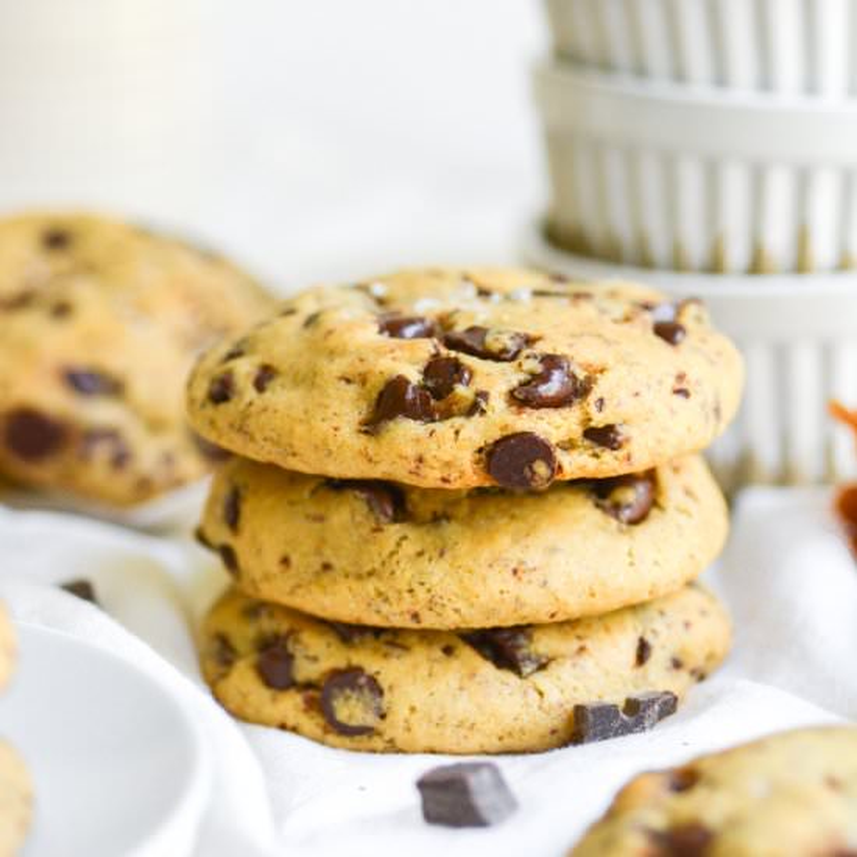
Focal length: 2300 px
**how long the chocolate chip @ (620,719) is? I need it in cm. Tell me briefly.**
Measured end to end, the chocolate chip @ (620,719) is approximately 1.4 cm.

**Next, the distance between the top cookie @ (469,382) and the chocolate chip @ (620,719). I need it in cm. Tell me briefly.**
As the crow flies, the top cookie @ (469,382) to the chocolate chip @ (620,719) is 4.9 cm.

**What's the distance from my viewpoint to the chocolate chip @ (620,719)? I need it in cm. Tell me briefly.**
The z-distance from the camera to the chocolate chip @ (620,719) is 30.2 cm.

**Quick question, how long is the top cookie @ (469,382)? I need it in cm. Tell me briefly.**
The physical length of the top cookie @ (469,382) comes to roughly 7.3 cm.

